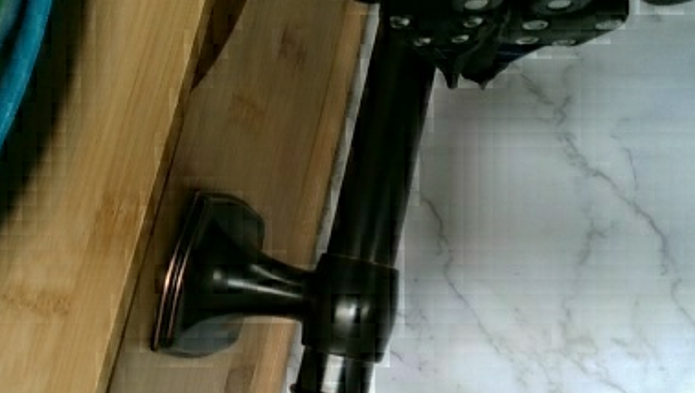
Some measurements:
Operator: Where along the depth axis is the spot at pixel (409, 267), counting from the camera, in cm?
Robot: The depth is 25.3 cm.
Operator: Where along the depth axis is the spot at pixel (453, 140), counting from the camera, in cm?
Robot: The depth is 25.8 cm.
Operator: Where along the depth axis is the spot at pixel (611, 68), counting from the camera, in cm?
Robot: The depth is 24.5 cm.
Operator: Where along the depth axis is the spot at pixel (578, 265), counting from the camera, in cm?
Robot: The depth is 23.5 cm.
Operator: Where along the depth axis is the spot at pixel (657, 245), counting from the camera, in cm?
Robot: The depth is 22.8 cm.
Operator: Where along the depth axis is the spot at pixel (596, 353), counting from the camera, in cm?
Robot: The depth is 22.7 cm.
